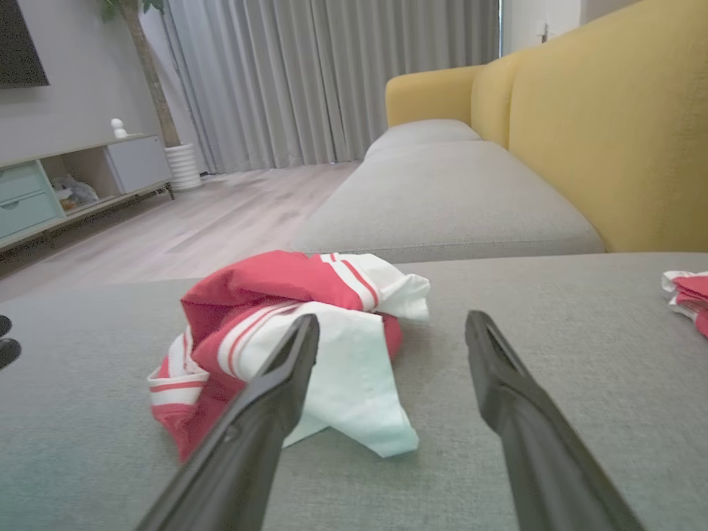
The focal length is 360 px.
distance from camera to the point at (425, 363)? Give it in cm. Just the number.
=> 24.5
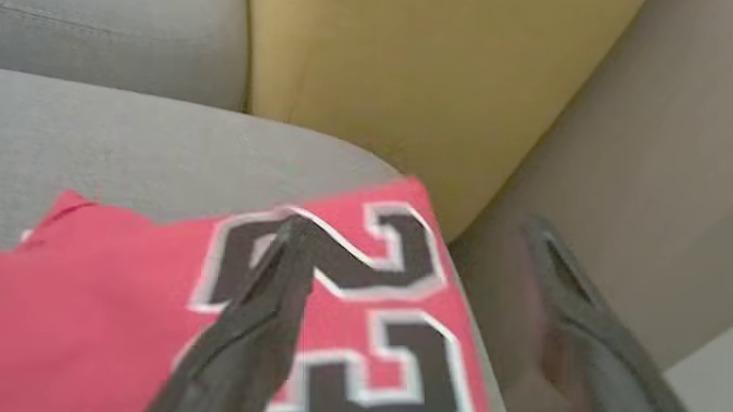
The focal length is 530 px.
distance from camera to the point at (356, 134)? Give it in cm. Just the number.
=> 50.0
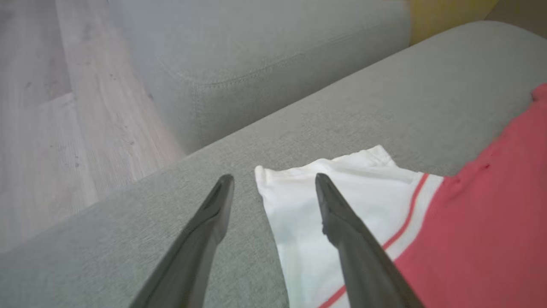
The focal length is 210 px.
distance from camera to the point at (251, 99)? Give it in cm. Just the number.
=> 32.7
